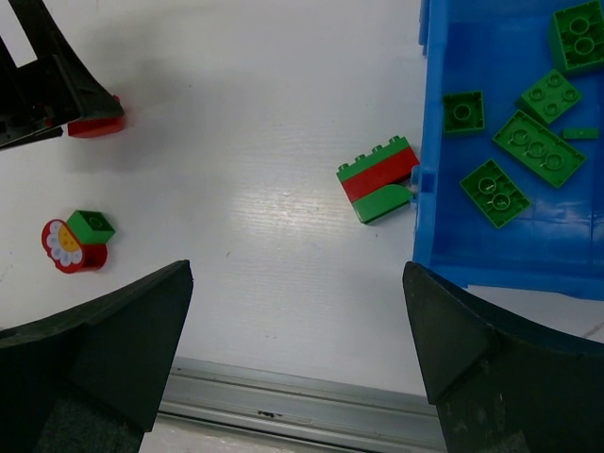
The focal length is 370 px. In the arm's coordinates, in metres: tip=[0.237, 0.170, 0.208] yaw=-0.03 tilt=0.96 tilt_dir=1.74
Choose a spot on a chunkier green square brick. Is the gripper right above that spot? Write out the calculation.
Chunkier green square brick: pixel (89, 226)
Where the gripper would land: (363, 258)
Offset right in the image: about -0.271 m
Offset up in the image: about 0.029 m
Image right, in the arm's axes = (cos(yaw), sin(yaw)) = (cos(-0.03), sin(-0.03)) = (1.000, -0.030)
Image up, in the arm's axes = (-sin(yaw), cos(yaw)) = (0.030, 1.000)
Move = offset right * image right + offset up * image up = -0.271 * (1.000, -0.030) + 0.029 * (0.030, 1.000) = (-0.270, 0.037) m
Target = tip + move = (0.237, 0.170) + (-0.270, 0.037) = (-0.033, 0.207) m
Distance to move = sqrt((-0.270)^2 + 0.037^2) = 0.273 m
Lined up (within 0.02 m)? 0.273 >= 0.02, so no
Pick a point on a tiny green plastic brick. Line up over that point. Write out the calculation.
Tiny green plastic brick: pixel (489, 188)
Where the gripper would land: (363, 258)
Offset right in the image: about 0.102 m
Offset up in the image: about 0.057 m
Image right, in the arm's axes = (cos(yaw), sin(yaw)) = (cos(-0.03), sin(-0.03)) = (1.000, -0.030)
Image up, in the arm's axes = (-sin(yaw), cos(yaw)) = (0.030, 1.000)
Move = offset right * image right + offset up * image up = 0.102 * (1.000, -0.030) + 0.057 * (0.030, 1.000) = (0.104, 0.054) m
Target = tip + move = (0.237, 0.170) + (0.104, 0.054) = (0.341, 0.224) m
Distance to move = sqrt(0.104^2 + 0.054^2) = 0.117 m
Already lined up (within 0.02 m)? 0.117 >= 0.02, so no
